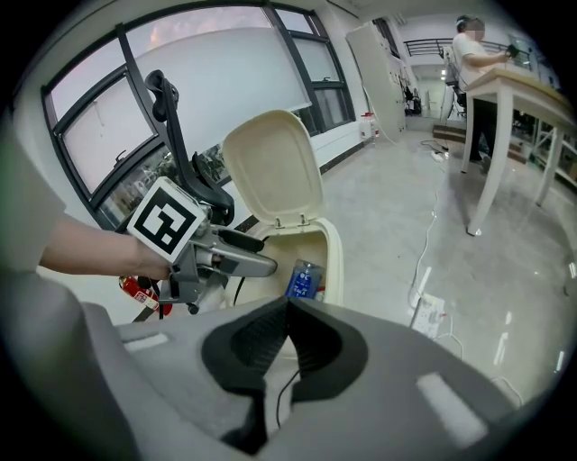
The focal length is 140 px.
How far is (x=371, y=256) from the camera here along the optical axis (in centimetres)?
59.7

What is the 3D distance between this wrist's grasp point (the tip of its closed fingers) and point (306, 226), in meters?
0.219

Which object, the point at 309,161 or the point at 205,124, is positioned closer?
the point at 309,161

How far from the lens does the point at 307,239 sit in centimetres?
33.6

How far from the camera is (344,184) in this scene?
3.870 feet

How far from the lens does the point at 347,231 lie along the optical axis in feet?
2.516

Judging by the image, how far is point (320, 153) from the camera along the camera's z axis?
1390 millimetres

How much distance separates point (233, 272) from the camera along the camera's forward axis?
16.5 cm

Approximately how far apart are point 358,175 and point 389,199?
516 millimetres

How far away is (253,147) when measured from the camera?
0.245 meters

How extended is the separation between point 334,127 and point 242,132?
7.214ft

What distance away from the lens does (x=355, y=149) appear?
1.722 meters

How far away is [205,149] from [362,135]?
2.104 m

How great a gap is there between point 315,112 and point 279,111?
6.250ft

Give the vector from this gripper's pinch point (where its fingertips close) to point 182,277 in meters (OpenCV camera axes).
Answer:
(-0.120, 0.005, 0.027)

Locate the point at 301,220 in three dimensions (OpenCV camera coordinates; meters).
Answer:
(0.030, -0.022, 0.317)

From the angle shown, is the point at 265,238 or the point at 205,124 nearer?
the point at 265,238

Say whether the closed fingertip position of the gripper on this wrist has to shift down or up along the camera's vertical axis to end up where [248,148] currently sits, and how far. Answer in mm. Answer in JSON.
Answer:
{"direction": "up", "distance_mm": 220}

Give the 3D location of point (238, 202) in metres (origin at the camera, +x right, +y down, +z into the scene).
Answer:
(-0.418, -0.228, 1.078)

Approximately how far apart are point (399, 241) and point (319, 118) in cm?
180.8

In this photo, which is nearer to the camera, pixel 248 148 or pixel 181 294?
pixel 181 294

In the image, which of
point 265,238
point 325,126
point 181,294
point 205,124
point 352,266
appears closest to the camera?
point 181,294

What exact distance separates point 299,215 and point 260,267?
0.175 m

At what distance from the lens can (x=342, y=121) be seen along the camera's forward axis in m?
1.935

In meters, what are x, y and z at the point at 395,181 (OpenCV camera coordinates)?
(0.895, -0.406, 0.940)

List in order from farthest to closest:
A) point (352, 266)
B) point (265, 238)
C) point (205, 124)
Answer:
point (205, 124) > point (352, 266) > point (265, 238)

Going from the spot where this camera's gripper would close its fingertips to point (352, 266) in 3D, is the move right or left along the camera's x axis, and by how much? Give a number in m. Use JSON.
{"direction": "right", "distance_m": 0.311}
